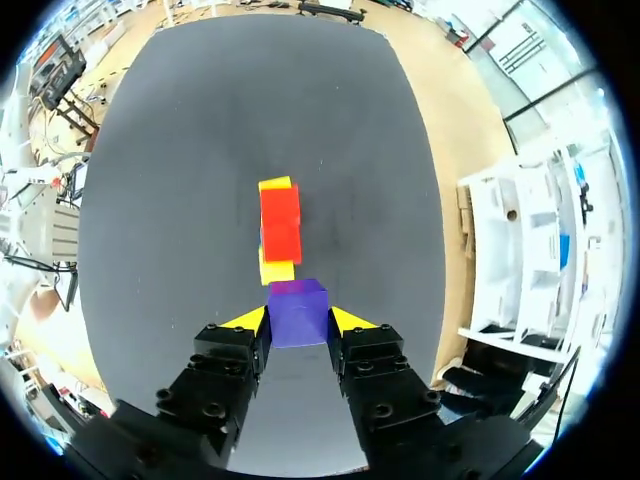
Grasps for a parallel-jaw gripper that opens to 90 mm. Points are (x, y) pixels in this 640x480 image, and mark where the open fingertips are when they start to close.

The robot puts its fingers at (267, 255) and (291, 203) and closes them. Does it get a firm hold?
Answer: No

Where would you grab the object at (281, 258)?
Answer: [[250, 230], [307, 227]]

